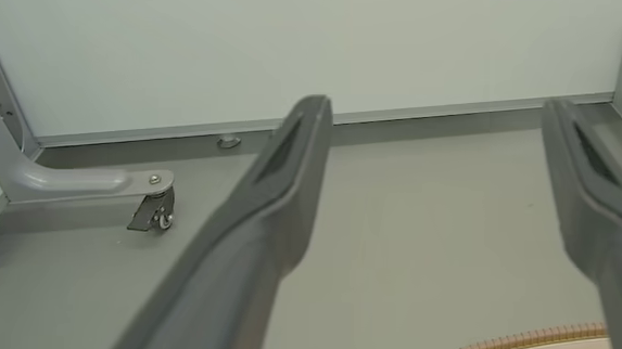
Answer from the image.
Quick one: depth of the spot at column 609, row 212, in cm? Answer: It's about 7.9 centimetres away.
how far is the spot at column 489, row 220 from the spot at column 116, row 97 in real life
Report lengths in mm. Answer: About 579 millimetres, straight-line.
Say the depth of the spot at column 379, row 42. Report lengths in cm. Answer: Its depth is about 78.3 centimetres.
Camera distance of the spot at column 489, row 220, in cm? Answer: I'd say 75.8 centimetres.
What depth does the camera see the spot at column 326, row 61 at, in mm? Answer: About 806 millimetres from the camera.
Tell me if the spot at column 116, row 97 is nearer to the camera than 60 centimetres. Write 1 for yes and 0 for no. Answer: 0
